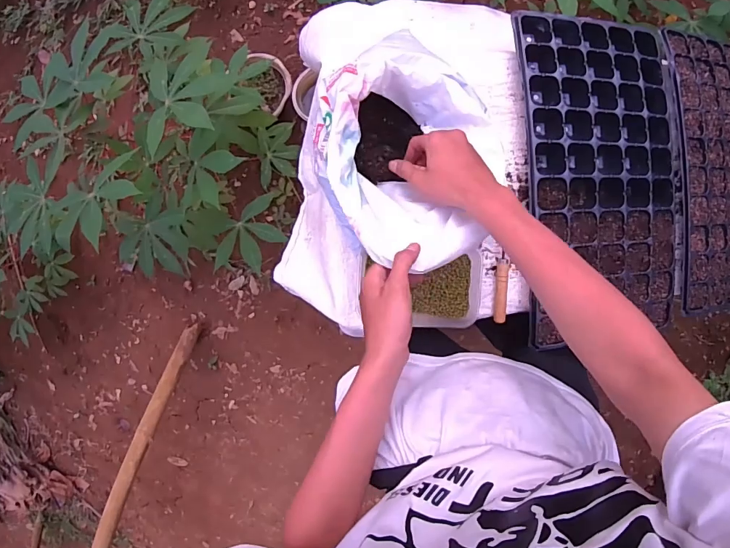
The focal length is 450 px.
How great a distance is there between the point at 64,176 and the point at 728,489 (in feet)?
5.90

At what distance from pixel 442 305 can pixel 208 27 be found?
1.22 metres

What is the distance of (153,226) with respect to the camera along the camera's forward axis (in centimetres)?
86.4

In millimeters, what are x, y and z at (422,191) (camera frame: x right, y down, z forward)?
(62, -90, 478)

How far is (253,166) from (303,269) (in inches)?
24.66

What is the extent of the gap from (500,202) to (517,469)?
10.26 inches

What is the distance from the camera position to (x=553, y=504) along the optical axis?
28.3 centimetres

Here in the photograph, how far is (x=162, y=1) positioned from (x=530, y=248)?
2.933ft

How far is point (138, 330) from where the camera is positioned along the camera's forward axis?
1470 millimetres

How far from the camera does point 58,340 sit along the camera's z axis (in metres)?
1.43

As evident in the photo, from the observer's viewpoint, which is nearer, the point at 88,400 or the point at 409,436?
the point at 409,436

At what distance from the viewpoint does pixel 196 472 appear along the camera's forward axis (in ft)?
5.15

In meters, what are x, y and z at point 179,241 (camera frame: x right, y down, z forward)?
(-0.441, -0.073, 0.990)

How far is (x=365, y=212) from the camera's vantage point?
469mm

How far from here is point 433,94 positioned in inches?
20.64

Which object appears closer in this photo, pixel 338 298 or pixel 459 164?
pixel 459 164

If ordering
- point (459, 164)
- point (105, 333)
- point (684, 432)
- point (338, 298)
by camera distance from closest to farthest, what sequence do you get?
point (684, 432) → point (459, 164) → point (338, 298) → point (105, 333)

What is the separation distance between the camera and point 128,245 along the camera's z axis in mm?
868

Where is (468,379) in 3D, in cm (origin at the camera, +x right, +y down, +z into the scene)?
(11.6, 12.2, 49.2)

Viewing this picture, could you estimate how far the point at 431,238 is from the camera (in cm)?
47.2

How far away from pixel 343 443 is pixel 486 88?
530 millimetres

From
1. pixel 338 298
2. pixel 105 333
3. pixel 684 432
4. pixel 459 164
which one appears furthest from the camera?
pixel 105 333

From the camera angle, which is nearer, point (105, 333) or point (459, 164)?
point (459, 164)
